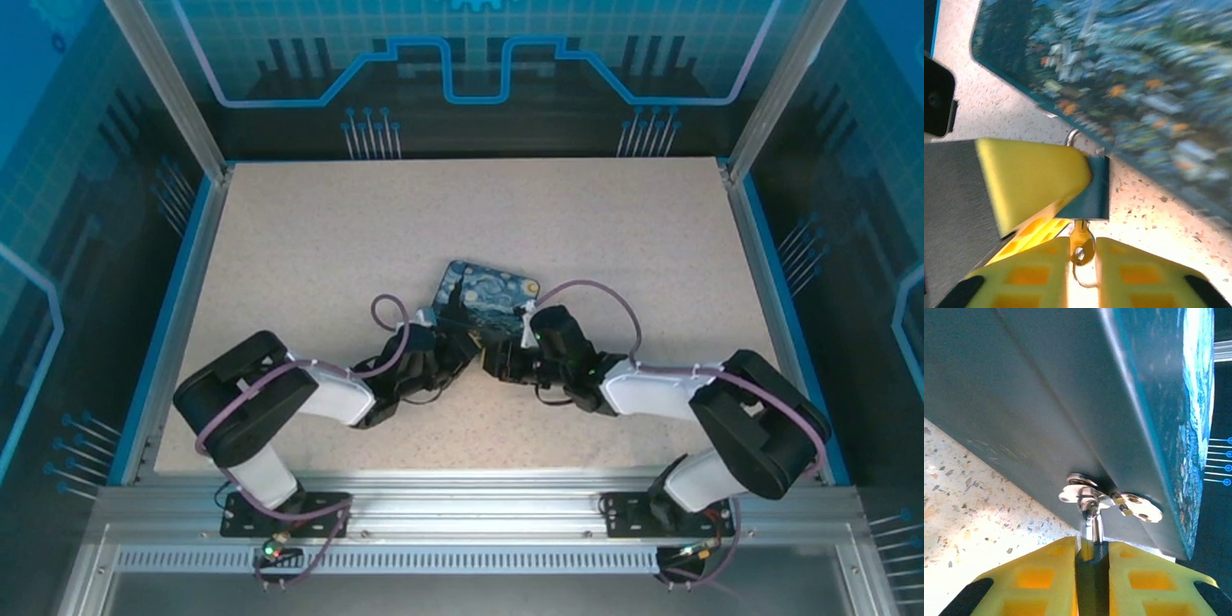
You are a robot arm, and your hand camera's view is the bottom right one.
What is the distance that the fingertips are from the padlock at <1093, 580>? Report lengths in cm. Number only.
2.1

